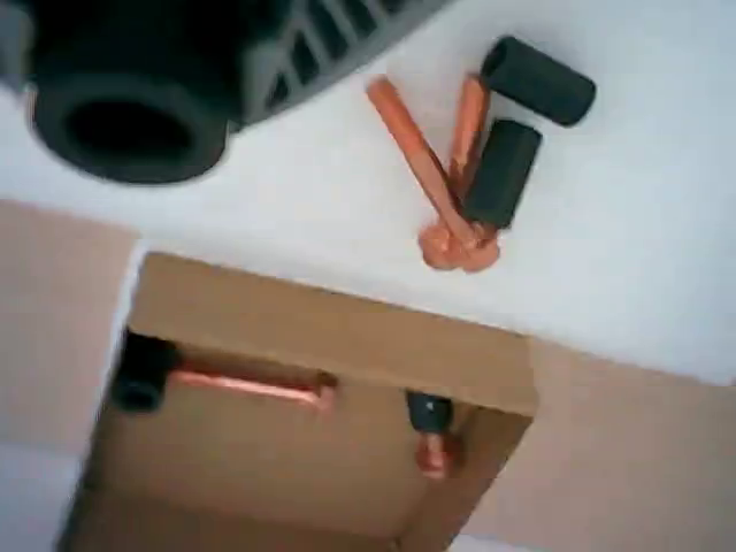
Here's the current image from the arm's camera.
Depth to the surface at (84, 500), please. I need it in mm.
~325 mm
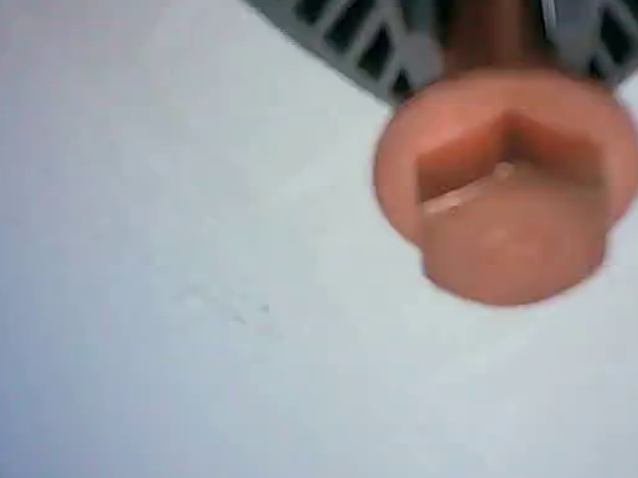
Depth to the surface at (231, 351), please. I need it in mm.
~244 mm
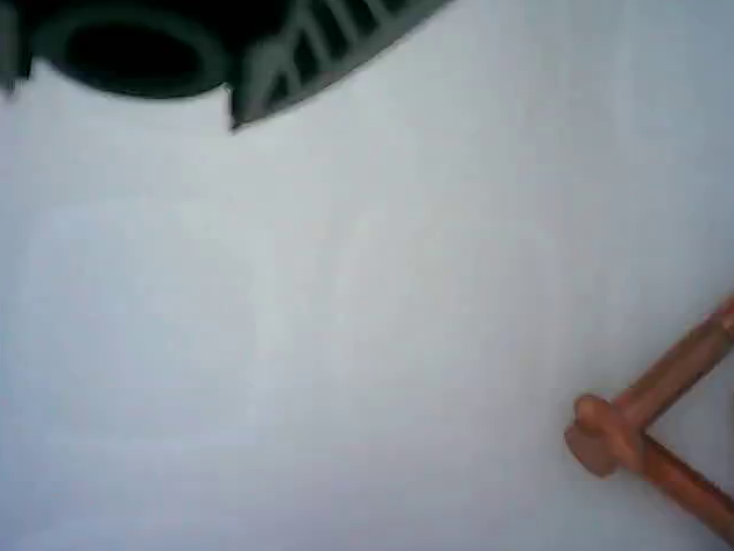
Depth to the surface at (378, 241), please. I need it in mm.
~270 mm
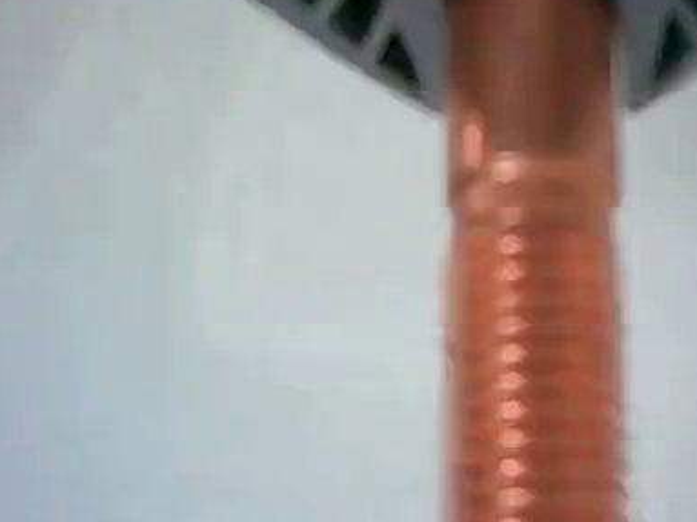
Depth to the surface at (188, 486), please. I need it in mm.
~167 mm
